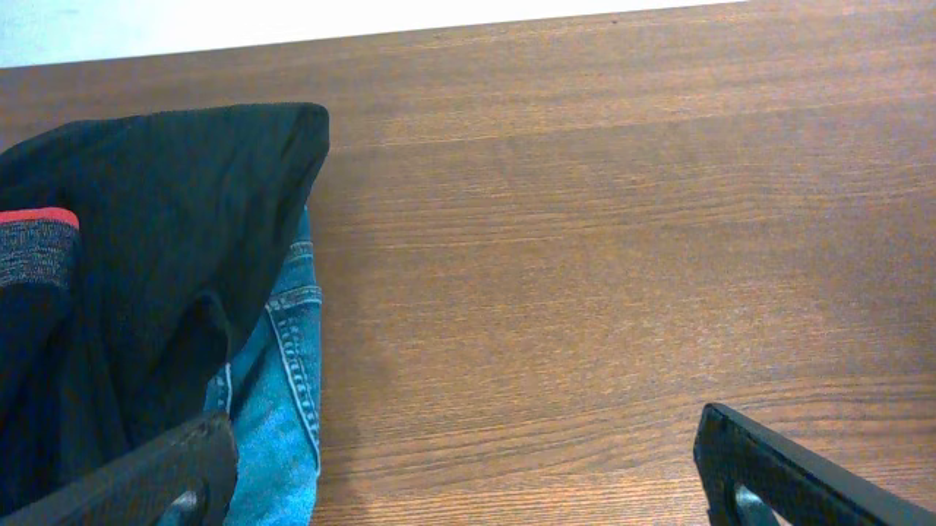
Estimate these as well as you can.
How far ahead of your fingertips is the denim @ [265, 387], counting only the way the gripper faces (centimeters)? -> 16 cm
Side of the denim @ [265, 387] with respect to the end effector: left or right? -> Left
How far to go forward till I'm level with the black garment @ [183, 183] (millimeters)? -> 220 mm
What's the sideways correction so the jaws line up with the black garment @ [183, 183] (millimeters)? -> Left by 181 mm
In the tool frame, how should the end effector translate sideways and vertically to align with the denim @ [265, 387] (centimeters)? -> Left by 13 cm, then down by 13 cm
